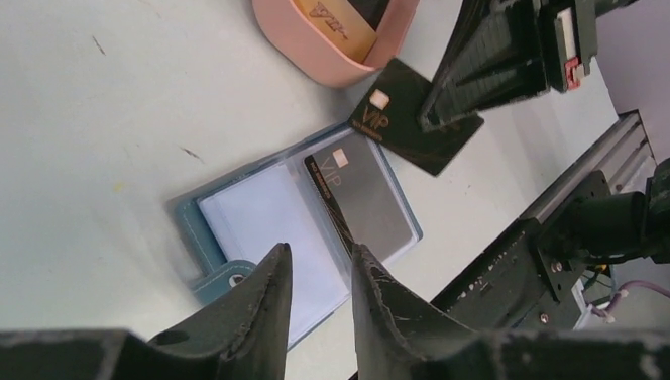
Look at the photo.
Q: Is the point at x=342, y=184 nearer to the point the photo was taken from than the point at x=552, y=282?
A: Yes.
Q: Is the point at x=608, y=311 nearer to the point the photo was taken from than the point at x=630, y=208?
A: No.
Q: Is the point at x=71, y=279 nearer to the point the photo was taken from than the point at x=338, y=276?
A: Yes.
Q: Based on this photo, what's the distance between the point at x=630, y=208 and the point at x=342, y=184 (cm)? Reply in plain English.
A: Going straight from the point at x=630, y=208 to the point at x=342, y=184 covers 31.1 cm.
Q: I want to know how far the point at x=258, y=96 is from the camera. [cm] Reply in plain English.
A: In this image, the depth of the point at x=258, y=96 is roughly 27.4 cm.
Q: What's the distance between the point at x=552, y=282 and the point at x=608, y=311 (cm)? Reply in plain English.
A: The distance from the point at x=552, y=282 to the point at x=608, y=311 is 12.6 cm.
